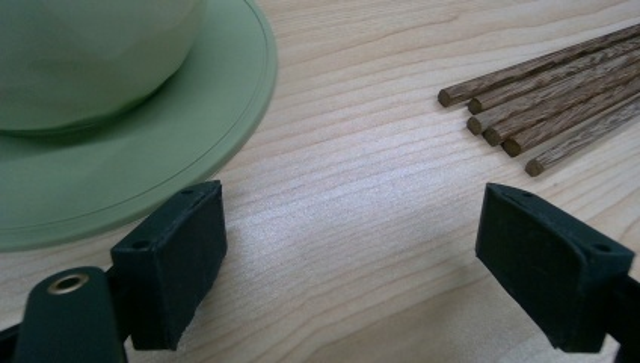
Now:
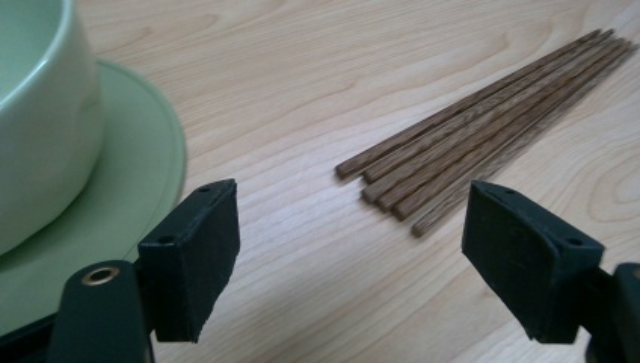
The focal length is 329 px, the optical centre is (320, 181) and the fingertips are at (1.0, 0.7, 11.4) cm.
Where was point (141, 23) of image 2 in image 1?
out of view
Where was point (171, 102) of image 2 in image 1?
[264, 13]
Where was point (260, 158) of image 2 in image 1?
[355, 75]
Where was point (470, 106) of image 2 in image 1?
[596, 50]
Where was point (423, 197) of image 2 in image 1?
[543, 132]
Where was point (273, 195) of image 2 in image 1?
[368, 113]
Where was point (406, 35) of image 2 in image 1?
out of view
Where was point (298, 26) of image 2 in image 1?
out of view
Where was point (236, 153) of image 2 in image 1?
[329, 68]
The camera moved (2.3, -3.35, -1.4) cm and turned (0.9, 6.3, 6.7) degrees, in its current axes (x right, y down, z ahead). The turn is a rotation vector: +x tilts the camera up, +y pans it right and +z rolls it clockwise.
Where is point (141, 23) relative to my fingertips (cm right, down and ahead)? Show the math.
Same point in image 1: out of view, so can't triangulate
Depth by eye ≈ 20.4 cm
Right of the camera ≈ -11.3 cm
Down from the camera ≈ -9.9 cm
Offset = (right, down, depth) − fingertips = (-11.3, -9.9, 20.4) − (1.0, 0.7, 11.4) = (-12.3, -10.6, 9.0) cm
Between the fingers? no
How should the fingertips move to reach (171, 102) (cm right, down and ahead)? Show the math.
Same point in image 1: (264, 13)
Lens distortion: small
Without the rotation = (264, 13) rotated by (-0.9, -6.3, -6.7) degrees = (207, 25)
Shift in y = 25 − 102 = -77 px
Pixels from centre = 25 − 181 = -156 px
Depth = (focal length × move down − pixels from centre × move ahead) ÷ shift = (329 × (-3.35) − (-156) × (-1.4)) ÷ (-77) = (-1102.15 − 218.4) ÷ (-77) = -1320.55 ÷ (-77) = 17.1 cm
Right of the camera = (x − centre x) × depth ÷ focal length = (171 − 320) × 17.1 ÷ 329 = -7.7 cm
Down from the camera = (y − centre y) × depth ÷ focal length = (102 − 181) × 17.1 ÷ 329 = -4.1 cm
Offset = (right, down, depth) − fingertips = (-7.7, -4.1, 17.1) − (1.0, 0.7, 11.4) = (-8.7, -4.8, 5.7) cm
Between the fingers? no
